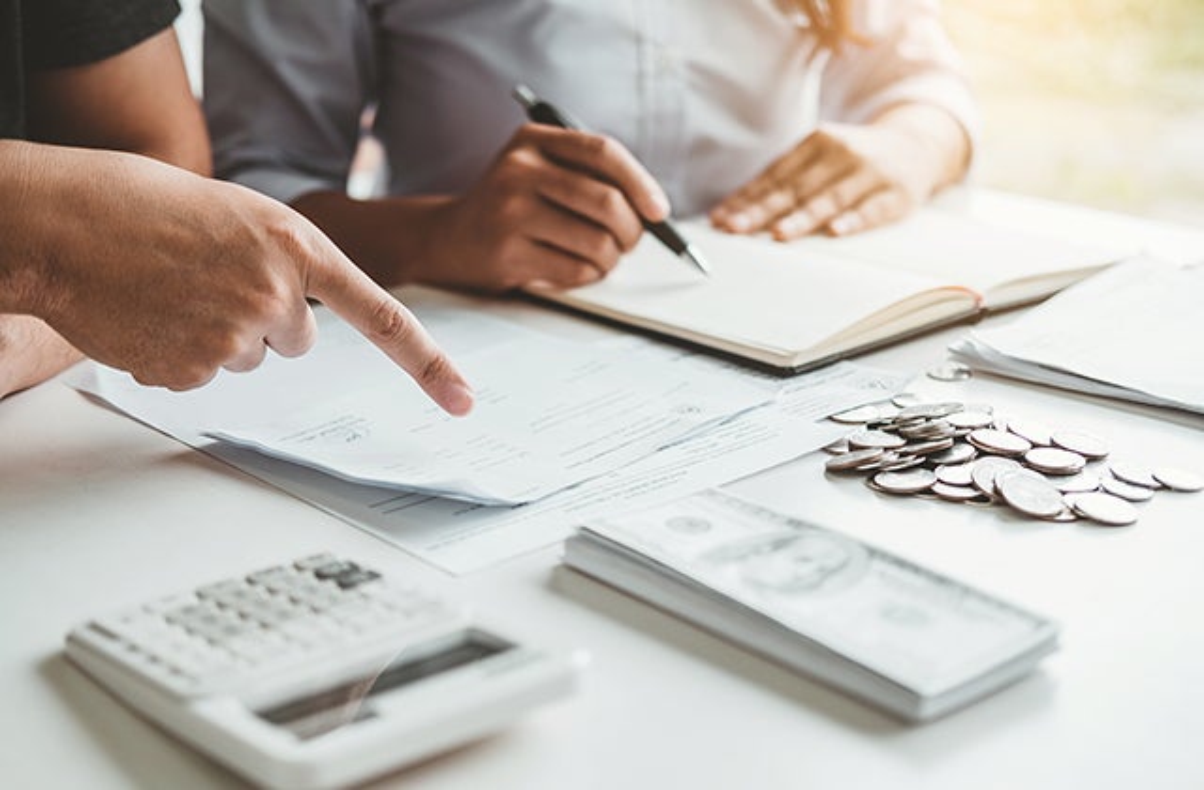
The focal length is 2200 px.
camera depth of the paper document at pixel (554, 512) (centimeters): 74.3
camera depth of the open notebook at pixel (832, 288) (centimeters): 94.1
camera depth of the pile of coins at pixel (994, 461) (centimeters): 77.5
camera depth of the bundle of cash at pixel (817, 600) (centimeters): 66.0
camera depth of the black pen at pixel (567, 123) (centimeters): 102.9
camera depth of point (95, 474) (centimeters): 78.0
